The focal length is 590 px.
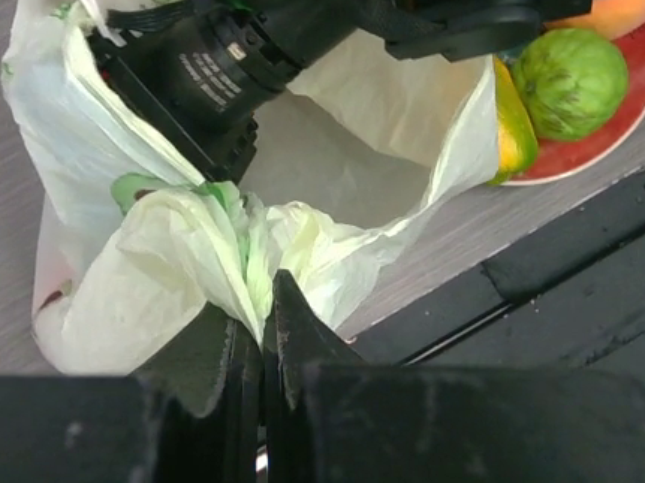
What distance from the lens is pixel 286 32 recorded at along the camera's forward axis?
23.9cm

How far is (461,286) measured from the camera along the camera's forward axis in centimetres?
46.3

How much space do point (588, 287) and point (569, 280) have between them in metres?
0.015

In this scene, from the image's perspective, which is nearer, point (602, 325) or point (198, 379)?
point (198, 379)

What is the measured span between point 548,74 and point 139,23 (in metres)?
0.257

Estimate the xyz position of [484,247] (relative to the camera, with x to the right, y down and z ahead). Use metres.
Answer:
(0.120, 0.004, 0.452)

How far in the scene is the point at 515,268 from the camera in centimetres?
46.4

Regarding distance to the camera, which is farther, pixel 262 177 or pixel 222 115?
pixel 262 177

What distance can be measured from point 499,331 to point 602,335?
7.3 cm

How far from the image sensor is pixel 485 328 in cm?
44.8

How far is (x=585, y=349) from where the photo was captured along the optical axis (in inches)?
17.58

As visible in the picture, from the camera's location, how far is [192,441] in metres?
0.045

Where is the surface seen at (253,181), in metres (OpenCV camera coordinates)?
(-0.052, -0.045, 0.440)

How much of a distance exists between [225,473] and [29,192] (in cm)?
45.6

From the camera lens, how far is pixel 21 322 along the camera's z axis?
0.444 meters

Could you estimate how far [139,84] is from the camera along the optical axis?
252 millimetres

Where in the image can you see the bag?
[151,278]

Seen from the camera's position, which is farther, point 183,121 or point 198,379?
point 183,121
